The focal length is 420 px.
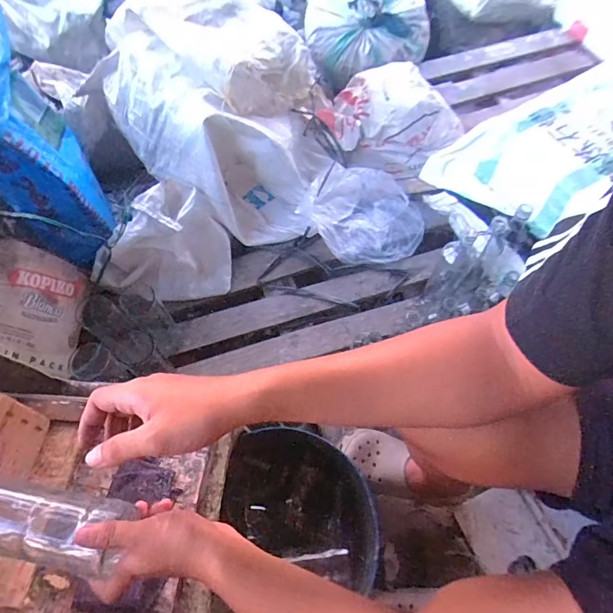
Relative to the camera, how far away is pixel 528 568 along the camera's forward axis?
2.772ft

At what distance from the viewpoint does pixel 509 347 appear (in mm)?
365

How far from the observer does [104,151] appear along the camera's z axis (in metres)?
1.241

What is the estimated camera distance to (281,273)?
1092 mm

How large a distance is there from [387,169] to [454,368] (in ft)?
3.288

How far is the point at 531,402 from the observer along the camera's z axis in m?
0.378

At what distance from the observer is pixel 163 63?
1030 millimetres

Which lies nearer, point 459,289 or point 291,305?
point 459,289

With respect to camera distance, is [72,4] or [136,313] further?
[72,4]

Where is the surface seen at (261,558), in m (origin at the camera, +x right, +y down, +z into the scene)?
(-0.042, 0.233, 0.386)

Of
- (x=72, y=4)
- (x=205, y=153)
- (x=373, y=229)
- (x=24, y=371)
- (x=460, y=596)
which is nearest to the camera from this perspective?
(x=460, y=596)

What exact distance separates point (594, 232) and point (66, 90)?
1.394 m

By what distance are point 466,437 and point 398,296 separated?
710 millimetres

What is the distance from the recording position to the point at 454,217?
108.7 centimetres

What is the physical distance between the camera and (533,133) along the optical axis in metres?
0.871

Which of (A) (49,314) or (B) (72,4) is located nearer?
(A) (49,314)

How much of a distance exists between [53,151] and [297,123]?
63.1cm

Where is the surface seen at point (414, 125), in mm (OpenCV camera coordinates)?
(286, -481, 1109)

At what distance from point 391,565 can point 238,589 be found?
2.129 feet

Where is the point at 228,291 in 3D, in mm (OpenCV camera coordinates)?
(-199, -37, 1062)

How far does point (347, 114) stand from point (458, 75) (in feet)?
1.503

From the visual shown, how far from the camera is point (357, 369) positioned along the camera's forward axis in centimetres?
36.6

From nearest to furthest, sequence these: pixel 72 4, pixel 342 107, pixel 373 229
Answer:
pixel 373 229, pixel 342 107, pixel 72 4
